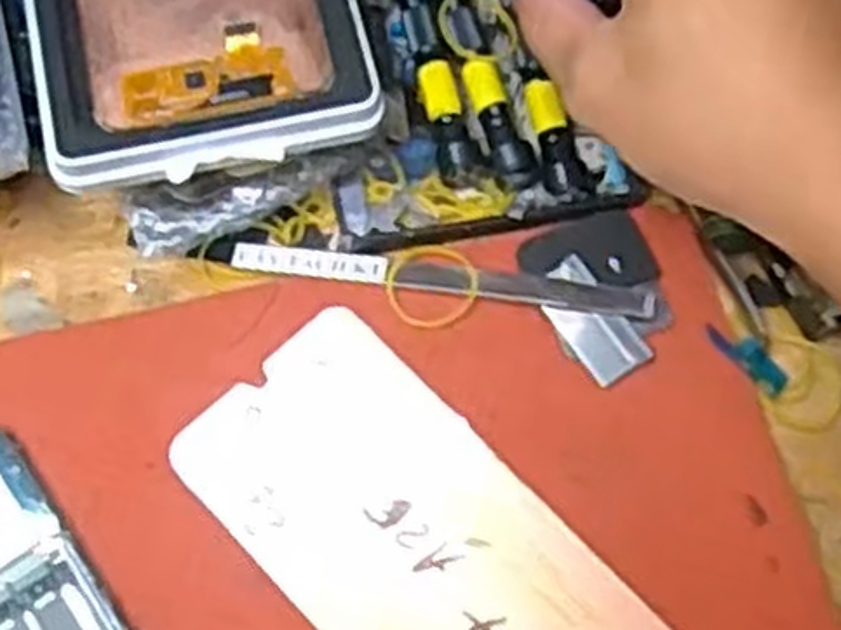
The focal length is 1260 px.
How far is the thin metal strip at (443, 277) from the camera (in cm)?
39.3
